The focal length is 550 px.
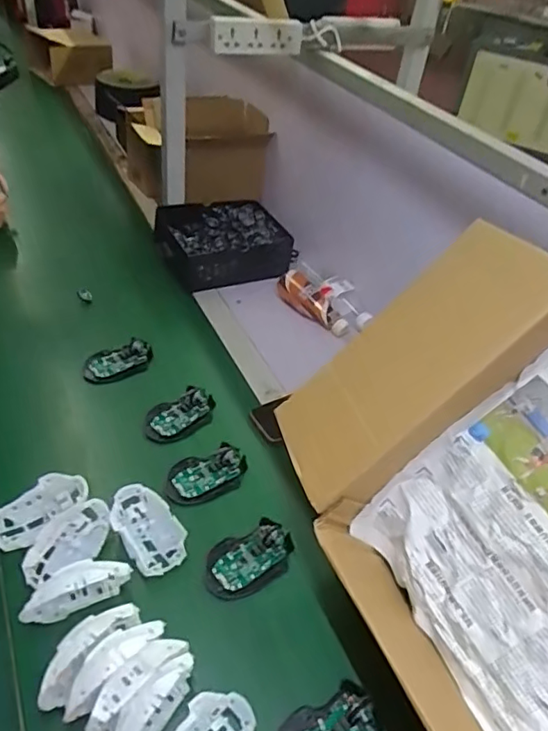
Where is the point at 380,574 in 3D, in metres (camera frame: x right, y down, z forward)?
(0.115, 0.225, 0.593)

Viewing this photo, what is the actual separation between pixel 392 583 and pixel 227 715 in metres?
0.211

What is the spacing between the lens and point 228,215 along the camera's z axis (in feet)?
3.778

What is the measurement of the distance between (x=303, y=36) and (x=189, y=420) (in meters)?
0.681

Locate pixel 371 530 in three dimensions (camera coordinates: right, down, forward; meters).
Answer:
(0.109, 0.183, 0.610)

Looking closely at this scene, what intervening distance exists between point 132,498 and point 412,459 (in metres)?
0.346

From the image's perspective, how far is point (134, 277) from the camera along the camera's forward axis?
1172 millimetres

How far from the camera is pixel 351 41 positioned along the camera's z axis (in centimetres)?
102.9

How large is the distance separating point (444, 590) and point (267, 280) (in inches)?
27.74

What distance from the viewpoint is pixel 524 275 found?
529 mm

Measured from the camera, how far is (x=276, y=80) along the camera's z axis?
1.056m

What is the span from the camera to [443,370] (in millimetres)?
548

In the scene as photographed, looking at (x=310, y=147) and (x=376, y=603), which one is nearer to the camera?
(x=376, y=603)

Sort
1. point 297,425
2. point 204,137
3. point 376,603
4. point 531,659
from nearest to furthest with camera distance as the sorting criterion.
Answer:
1. point 531,659
2. point 376,603
3. point 297,425
4. point 204,137

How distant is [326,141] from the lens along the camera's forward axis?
1204 mm

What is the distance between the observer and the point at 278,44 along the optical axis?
0.944 meters

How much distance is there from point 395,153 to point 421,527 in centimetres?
89.9

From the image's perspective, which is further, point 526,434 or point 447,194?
point 447,194

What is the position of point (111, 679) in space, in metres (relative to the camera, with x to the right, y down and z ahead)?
(-0.150, 0.289, 0.506)

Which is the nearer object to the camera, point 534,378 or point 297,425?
point 534,378

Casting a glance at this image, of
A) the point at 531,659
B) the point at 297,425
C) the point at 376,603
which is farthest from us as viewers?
the point at 297,425

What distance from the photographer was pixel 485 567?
21.11 inches

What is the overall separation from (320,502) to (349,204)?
0.904 m
